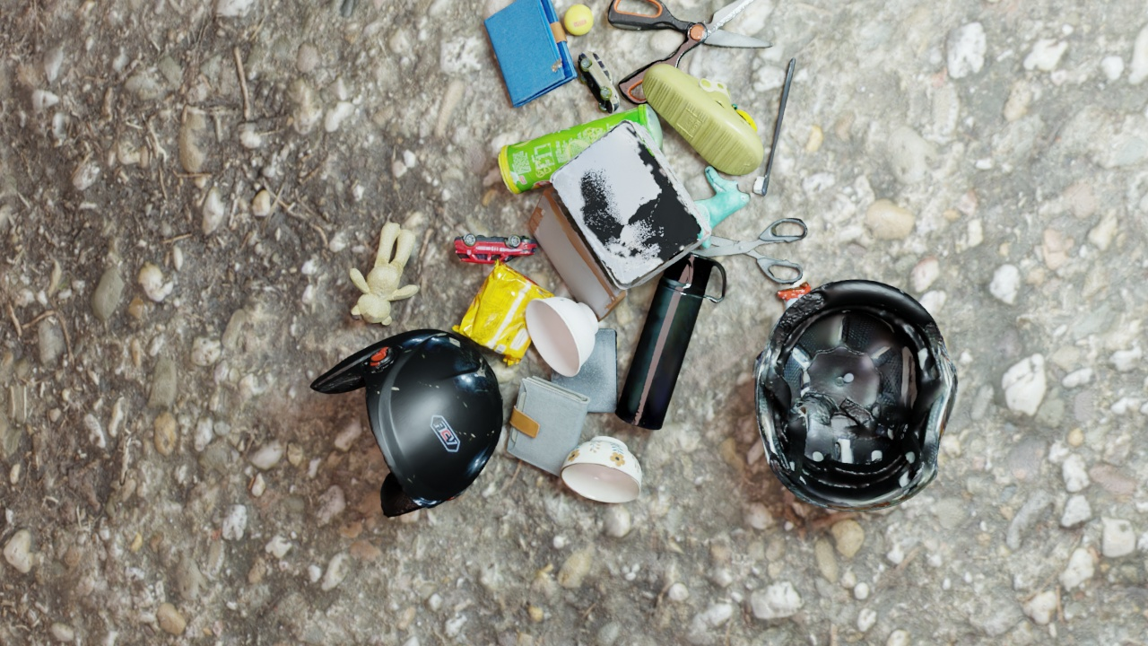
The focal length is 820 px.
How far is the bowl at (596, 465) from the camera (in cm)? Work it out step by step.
Edge pixels: (560, 472), (642, 472)
Physical span ≈ 11.4 cm
Apparent span = 642 − 560 = 82 px
Depth = focal length × physical span ÷ apparent span = 820 × 11.4 ÷ 82 = 114.0 cm
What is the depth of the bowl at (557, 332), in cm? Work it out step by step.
Edge pixels: (563, 297), (564, 376)
Physical span ≈ 10.9 cm
Apparent span = √((564 − 563)² + (376 − 297)²) = 79 px
Depth = focal length × physical span ÷ apparent span = 820 × 10.9 ÷ 79 = 113.1 cm
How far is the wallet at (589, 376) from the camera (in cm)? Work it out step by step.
Edge pixels: (600, 328), (600, 413)
Physical span ≈ 12.2 cm
Apparent span = 413 − 328 = 85 px
Depth = focal length × physical span ÷ apparent span = 820 × 12.2 ÷ 85 = 117.7 cm
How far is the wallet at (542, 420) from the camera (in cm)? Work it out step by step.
Edge pixels: (558, 385), (531, 465)
Physical span ≈ 12.0 cm
Apparent span = √((558 − 531)² + (465 − 385)²) = 84 px
Depth = focal length × physical span ÷ apparent span = 820 × 12.0 ÷ 84 = 117.1 cm
